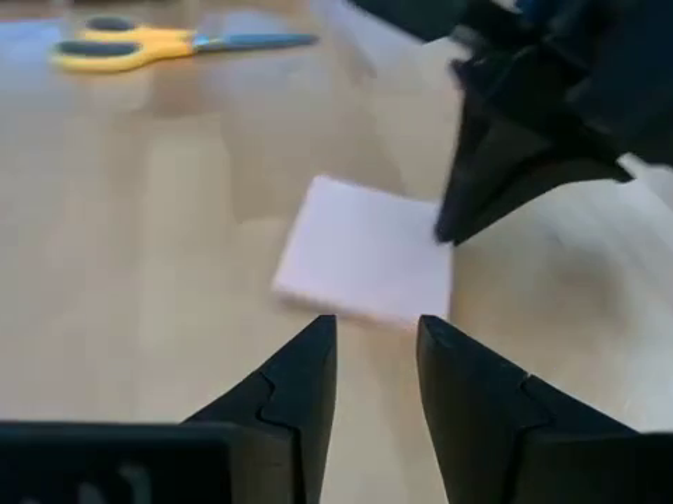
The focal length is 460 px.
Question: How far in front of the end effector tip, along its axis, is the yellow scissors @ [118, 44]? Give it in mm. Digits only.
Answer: 266

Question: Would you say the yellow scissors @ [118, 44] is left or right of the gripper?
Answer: left

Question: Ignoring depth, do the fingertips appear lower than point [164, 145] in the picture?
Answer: yes

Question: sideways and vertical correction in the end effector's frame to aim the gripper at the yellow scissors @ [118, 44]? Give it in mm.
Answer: left: 171 / up: 90

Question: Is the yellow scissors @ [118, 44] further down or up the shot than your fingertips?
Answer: up

